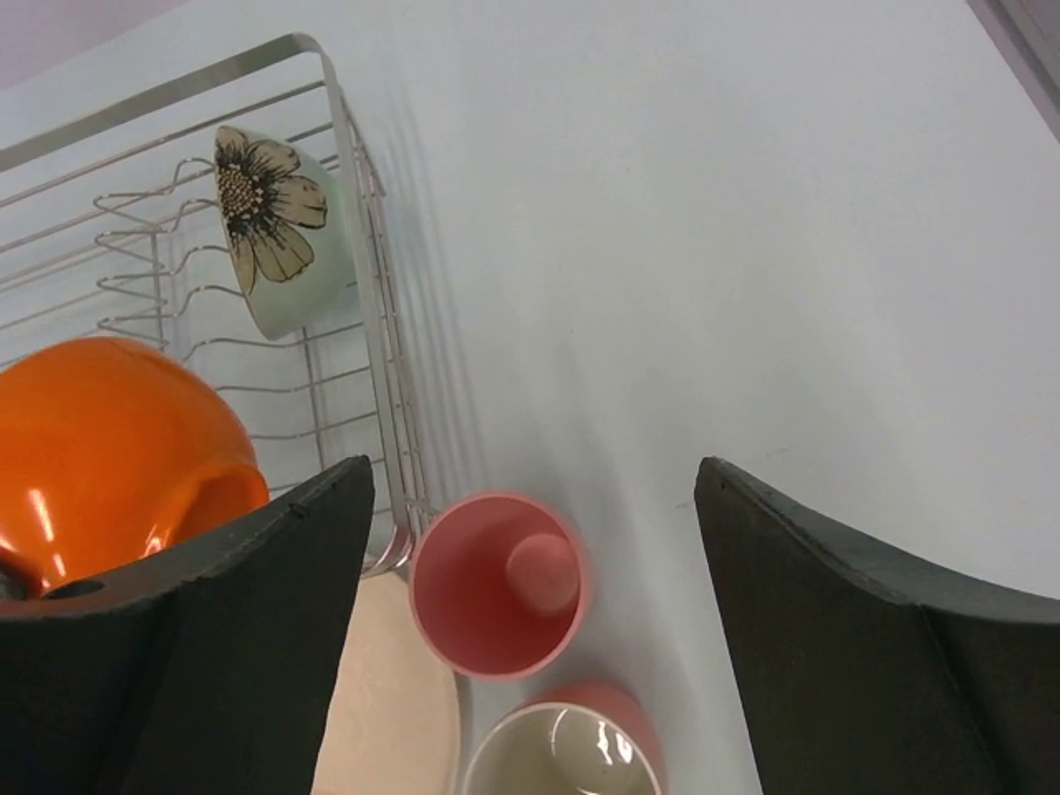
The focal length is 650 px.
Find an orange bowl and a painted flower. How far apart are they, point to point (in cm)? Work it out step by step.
Orange bowl: pixel (126, 459), depth ≈ 18.7 cm
Painted flower: pixel (267, 199), depth ≈ 32.4 cm
Offset in the image plane ≈ 11.6 cm
Depth offset = 32.4 - 18.7 = 13.7 cm
Distance = √(offset in the image plane² + depth offset²) = √(11.6² + 13.7²) = 18.0 cm
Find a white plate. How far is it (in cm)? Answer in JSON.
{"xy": [391, 737], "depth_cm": 36.0}
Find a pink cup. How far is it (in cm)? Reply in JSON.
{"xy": [502, 578], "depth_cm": 36.4}
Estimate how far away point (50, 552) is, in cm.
17.1
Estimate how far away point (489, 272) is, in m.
0.42
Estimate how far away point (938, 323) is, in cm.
35.2
